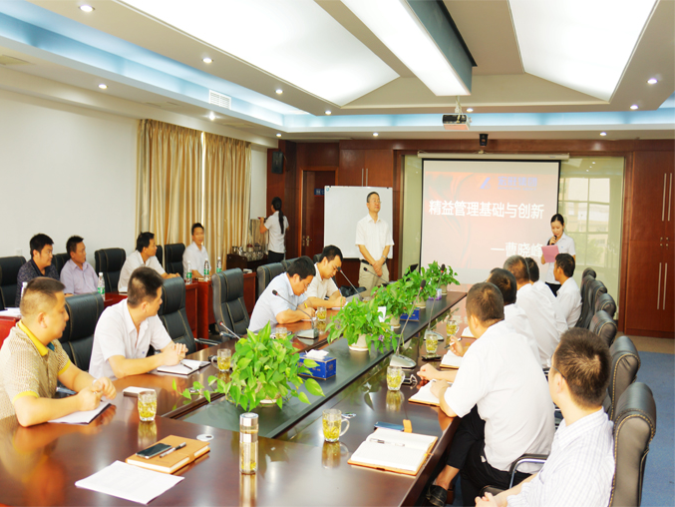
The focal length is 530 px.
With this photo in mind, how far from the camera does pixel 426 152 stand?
343 inches

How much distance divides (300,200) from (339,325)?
6.97 m

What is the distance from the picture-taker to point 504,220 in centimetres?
846

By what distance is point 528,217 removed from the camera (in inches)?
328

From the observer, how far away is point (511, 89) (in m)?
5.98

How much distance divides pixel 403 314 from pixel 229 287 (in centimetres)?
138

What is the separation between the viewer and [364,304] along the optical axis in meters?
2.97

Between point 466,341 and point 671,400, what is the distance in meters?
2.70

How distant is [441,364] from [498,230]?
593cm

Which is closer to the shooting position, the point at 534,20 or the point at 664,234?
the point at 534,20

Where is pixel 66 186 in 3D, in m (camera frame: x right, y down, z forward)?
(-2.97, -0.74, 5.83)

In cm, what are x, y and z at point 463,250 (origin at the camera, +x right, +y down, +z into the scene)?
(205, -6, 868)

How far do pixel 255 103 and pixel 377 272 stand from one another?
3.02 m

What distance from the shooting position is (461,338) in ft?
12.2

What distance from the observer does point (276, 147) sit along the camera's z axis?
9.41 meters

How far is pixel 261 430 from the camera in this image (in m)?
1.98

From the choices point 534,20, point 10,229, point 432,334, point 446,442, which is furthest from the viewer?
point 10,229

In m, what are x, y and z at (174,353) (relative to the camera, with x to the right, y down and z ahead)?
(-0.82, 0.51, 2.70)

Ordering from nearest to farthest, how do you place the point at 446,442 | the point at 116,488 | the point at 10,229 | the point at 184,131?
the point at 116,488
the point at 446,442
the point at 10,229
the point at 184,131

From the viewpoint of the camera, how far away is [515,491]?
6.43 feet

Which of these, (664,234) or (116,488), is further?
(664,234)

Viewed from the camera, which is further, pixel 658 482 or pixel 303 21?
pixel 303 21

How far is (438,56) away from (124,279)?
12.9 ft
